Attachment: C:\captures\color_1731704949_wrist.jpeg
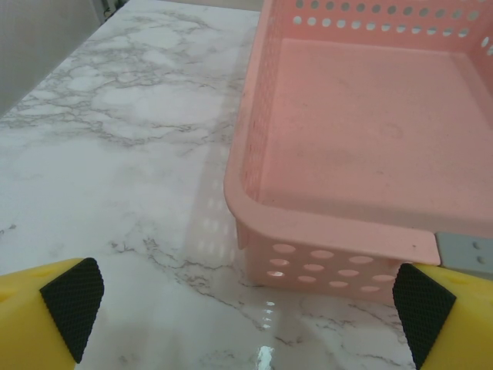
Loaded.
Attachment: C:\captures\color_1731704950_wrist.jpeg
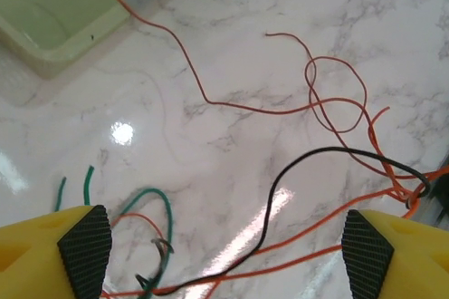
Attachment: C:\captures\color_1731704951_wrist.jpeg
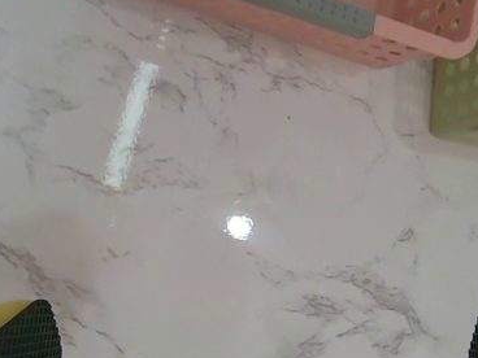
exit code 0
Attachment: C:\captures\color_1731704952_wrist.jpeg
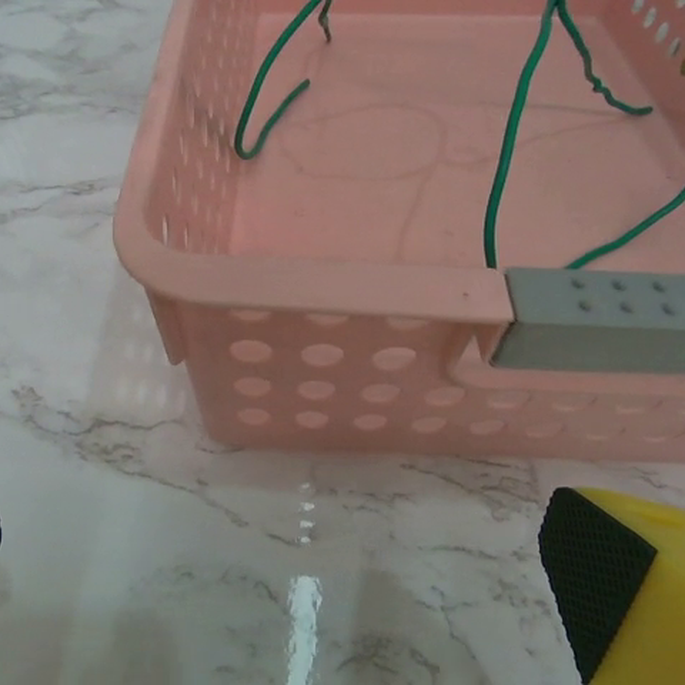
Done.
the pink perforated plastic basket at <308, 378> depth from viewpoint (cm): 12
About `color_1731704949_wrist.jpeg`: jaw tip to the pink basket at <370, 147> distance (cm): 17
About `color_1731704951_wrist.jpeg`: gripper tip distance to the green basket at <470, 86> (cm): 28
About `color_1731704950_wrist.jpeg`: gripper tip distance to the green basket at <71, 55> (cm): 16
